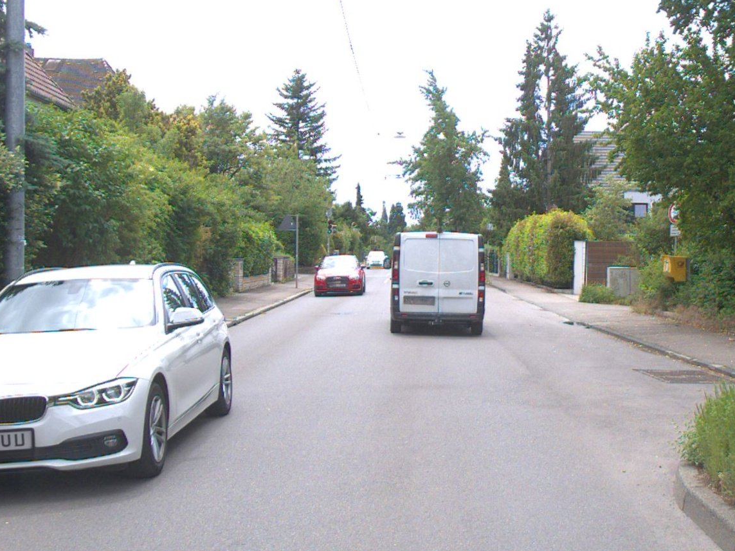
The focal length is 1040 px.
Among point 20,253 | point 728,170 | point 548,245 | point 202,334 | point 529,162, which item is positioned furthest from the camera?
point 529,162

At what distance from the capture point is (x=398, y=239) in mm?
19616

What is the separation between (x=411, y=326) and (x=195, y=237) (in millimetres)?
9760

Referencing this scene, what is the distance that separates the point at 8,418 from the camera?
7.28 m

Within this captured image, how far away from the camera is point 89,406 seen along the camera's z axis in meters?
7.31

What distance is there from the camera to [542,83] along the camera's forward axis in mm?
64770

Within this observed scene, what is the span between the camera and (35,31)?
654 inches

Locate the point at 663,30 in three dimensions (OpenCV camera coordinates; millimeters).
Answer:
(6204, -4901, 21336)

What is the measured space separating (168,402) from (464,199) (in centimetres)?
5027

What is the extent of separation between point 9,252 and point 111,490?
9196 millimetres

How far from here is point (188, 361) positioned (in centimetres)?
824

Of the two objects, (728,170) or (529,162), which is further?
(529,162)

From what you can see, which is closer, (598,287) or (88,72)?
(598,287)

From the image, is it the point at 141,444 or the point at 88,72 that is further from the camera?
the point at 88,72

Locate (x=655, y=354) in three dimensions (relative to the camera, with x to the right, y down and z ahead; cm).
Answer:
(483, 127, 1718)

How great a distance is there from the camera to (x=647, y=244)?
110 ft

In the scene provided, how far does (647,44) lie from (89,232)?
40.9ft

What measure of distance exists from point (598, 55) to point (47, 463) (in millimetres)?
17907

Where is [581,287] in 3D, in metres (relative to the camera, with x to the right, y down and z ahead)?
(8.69, 0.46, 41.62)

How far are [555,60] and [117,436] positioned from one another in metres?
62.9

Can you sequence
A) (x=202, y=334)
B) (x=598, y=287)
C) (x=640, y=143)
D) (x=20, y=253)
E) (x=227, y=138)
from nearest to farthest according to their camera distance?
(x=202, y=334) → (x=20, y=253) → (x=640, y=143) → (x=598, y=287) → (x=227, y=138)

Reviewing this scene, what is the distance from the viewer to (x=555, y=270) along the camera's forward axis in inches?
1644

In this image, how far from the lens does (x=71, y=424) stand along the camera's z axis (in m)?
7.25
